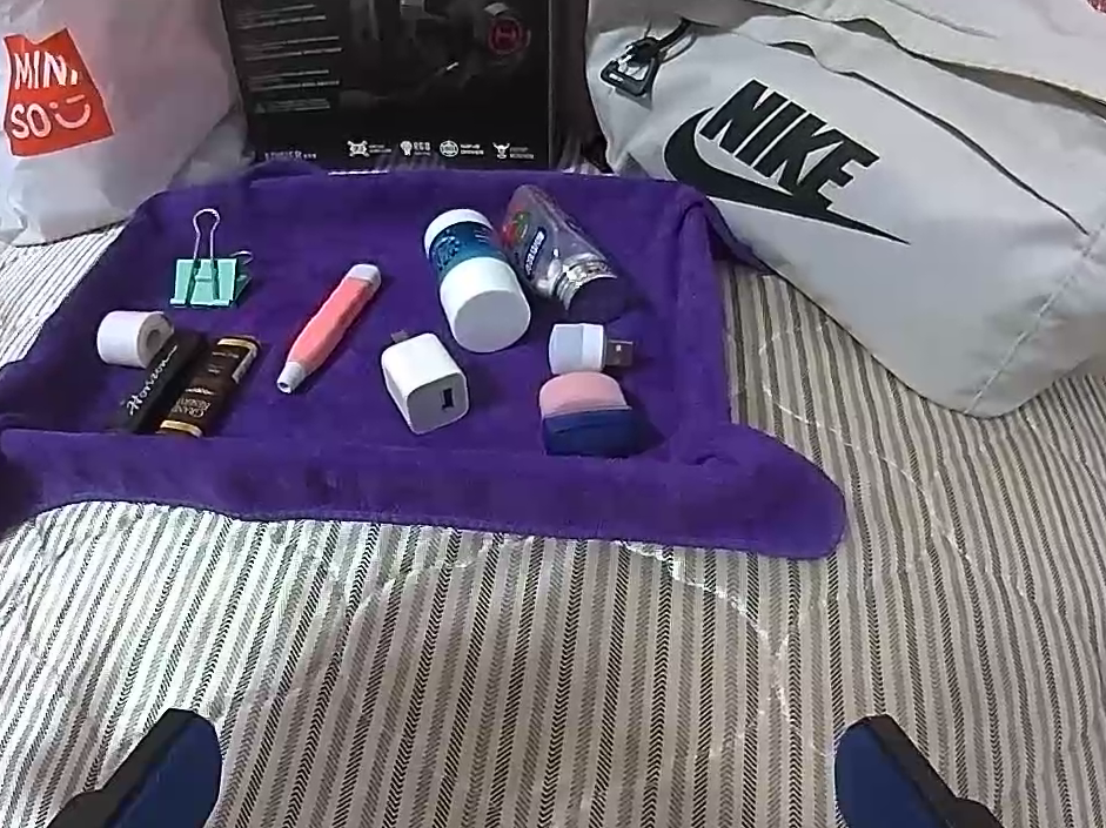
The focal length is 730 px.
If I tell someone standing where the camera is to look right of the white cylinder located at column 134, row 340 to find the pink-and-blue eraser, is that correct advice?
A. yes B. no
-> A
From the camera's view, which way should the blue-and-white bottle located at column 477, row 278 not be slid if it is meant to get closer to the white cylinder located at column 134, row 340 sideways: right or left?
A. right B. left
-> A
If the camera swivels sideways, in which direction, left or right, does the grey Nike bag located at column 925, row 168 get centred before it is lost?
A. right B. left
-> A
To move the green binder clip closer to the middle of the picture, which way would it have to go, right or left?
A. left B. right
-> B
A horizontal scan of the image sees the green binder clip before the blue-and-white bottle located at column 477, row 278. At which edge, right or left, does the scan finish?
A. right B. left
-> A
